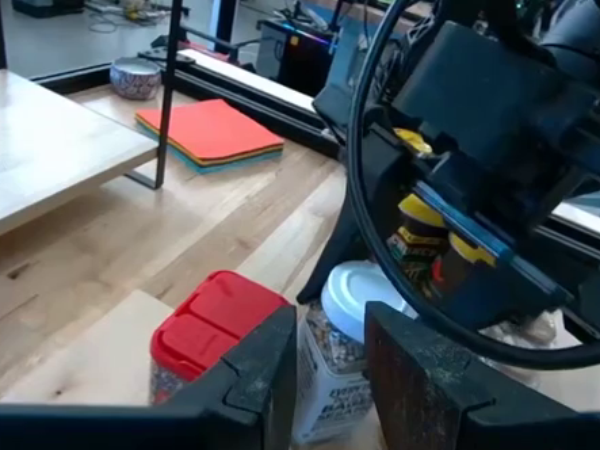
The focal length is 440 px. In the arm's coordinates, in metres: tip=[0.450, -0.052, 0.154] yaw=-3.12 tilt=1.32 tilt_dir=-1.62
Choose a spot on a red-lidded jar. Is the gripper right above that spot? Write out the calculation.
Red-lidded jar: pixel (230, 304)
Going straight down, the gripper lands: below the picture
Error right in the picture ≈ -0.019 m
Error up in the picture ≈ 0.079 m
Picture right, in the arm's axes = (cos(yaw), sin(yaw)) = (cos(-3.12), sin(-3.12)) = (-1.000, -0.022)
Picture up, in the arm's axes = (-sin(yaw), cos(yaw)) = (0.022, -1.000)
Move = error right × picture right + error up × picture up = -0.019 × (-1.000, -0.022) + 0.079 × (0.022, -1.000) = (0.021, -0.079) m
New position = tip + move = (0.450, -0.052) + (0.021, -0.079) = (0.471, -0.131) m
Length of the move = √(0.021² + (-0.079)²) = 0.082 m
Lined up (within 0.02 m)? 0.082 ≥ 0.02, so no
